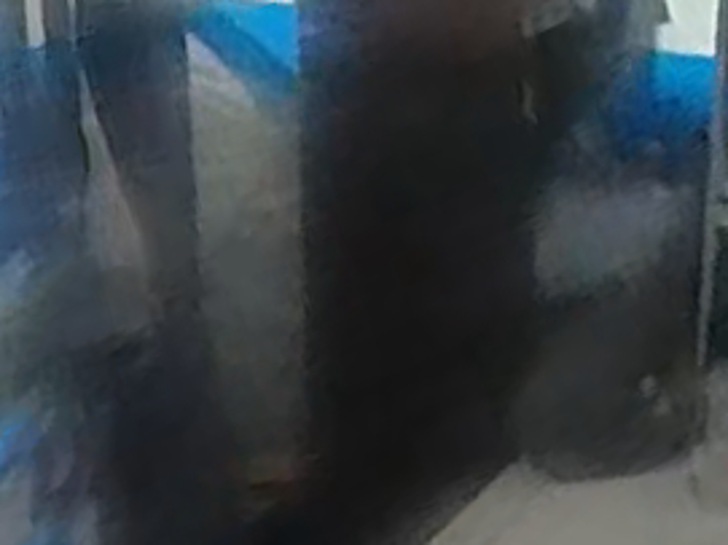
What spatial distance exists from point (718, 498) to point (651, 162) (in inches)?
14.77

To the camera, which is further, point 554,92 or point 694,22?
point 694,22

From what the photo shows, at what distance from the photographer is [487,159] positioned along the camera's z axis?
5.846 ft

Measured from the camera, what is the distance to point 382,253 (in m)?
1.874

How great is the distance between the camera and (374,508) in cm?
194.8

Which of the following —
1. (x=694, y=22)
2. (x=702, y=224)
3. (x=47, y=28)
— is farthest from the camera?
(x=694, y=22)

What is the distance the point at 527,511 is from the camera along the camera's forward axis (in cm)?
176.3

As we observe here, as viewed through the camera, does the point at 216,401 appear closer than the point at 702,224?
No

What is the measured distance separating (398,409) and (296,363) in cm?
14.2

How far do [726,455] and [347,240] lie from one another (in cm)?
52.6

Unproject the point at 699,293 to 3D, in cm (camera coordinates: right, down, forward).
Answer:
(37.9, 2.4, 172.5)

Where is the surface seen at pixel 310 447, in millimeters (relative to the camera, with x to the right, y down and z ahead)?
(-67, 219, 1954)

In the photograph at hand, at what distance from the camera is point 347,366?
6.306 feet

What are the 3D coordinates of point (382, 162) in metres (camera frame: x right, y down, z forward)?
(0.023, -0.132, 1.838)

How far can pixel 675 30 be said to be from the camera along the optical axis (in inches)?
76.60

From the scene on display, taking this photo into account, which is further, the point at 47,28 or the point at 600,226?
the point at 600,226

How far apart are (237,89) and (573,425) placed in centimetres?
57.1

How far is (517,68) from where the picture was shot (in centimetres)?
170.0

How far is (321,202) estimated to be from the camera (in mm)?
1881

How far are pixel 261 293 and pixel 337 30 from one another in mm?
348

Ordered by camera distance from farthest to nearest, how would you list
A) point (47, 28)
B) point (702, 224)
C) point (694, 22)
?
point (694, 22) > point (702, 224) > point (47, 28)

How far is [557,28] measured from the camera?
1670mm

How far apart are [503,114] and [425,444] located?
0.436 meters
